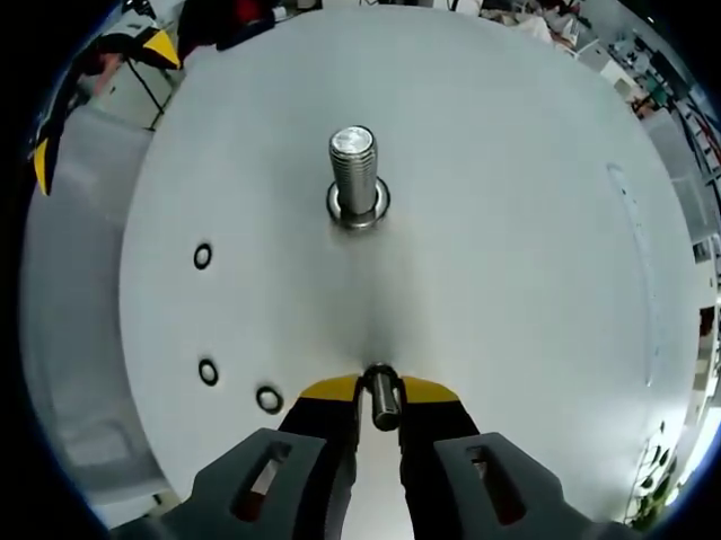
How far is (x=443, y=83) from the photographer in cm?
17.3

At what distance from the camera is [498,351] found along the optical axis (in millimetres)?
125

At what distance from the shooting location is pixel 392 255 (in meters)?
0.139

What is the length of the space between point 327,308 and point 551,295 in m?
0.153

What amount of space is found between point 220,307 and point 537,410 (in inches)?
9.11

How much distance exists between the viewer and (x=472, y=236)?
0.140 metres

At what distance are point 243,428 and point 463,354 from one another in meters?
0.150

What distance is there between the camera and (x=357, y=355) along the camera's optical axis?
12.8 centimetres

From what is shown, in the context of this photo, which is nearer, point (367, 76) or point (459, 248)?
point (459, 248)

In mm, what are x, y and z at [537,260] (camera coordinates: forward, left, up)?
(135, -124, 7)

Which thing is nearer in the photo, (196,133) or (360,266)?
(360,266)

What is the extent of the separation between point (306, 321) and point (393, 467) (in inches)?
4.30

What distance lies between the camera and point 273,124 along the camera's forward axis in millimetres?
166

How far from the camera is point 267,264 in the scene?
0.463ft

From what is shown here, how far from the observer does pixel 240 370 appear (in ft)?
0.421

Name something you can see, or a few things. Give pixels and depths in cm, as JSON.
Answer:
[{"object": "large steel bolt", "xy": [357, 175], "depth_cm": 9.1}, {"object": "small bolt", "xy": [385, 408], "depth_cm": 8.2}]

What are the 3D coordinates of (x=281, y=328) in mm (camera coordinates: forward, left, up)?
(133, 47, -34)
